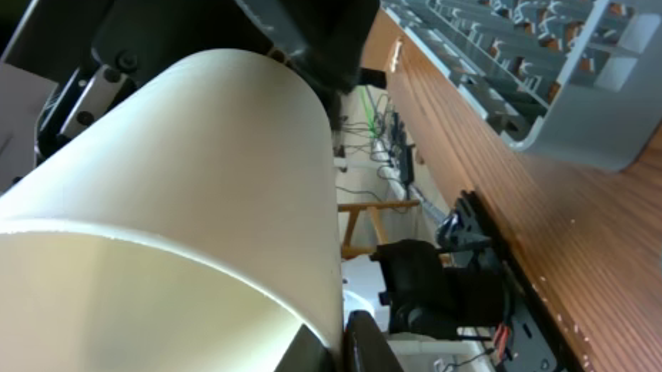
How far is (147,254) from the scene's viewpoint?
126 millimetres

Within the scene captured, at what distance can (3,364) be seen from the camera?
0.10 meters

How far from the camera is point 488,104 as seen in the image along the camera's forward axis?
1.453 feet

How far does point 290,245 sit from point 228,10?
10.3cm

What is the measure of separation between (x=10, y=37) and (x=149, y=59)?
39 millimetres

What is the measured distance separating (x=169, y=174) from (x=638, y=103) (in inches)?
15.26

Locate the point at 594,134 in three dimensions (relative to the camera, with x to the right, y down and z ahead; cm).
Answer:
(21.1, -4.1, 36.4)

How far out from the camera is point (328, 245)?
0.09 m

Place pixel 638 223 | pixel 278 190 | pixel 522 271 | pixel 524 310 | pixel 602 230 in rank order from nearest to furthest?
pixel 278 190
pixel 638 223
pixel 602 230
pixel 524 310
pixel 522 271

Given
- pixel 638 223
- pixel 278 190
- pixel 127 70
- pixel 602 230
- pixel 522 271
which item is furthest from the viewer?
pixel 522 271

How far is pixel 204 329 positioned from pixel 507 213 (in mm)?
482

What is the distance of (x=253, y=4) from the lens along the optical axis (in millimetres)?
102

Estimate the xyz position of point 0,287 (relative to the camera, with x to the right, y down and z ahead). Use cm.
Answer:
(-6.6, 2.0, 9.4)

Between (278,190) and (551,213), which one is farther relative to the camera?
(551,213)

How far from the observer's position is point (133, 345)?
0.12 m

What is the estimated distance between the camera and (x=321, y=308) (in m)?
0.08

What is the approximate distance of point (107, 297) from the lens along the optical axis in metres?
0.12

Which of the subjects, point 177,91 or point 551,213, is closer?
point 177,91

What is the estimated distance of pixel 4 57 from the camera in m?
0.14

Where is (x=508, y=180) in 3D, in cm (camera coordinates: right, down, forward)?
(21.2, -0.7, 54.7)

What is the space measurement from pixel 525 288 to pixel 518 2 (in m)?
0.33

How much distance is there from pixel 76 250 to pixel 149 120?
44 millimetres

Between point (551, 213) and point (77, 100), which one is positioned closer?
point (77, 100)
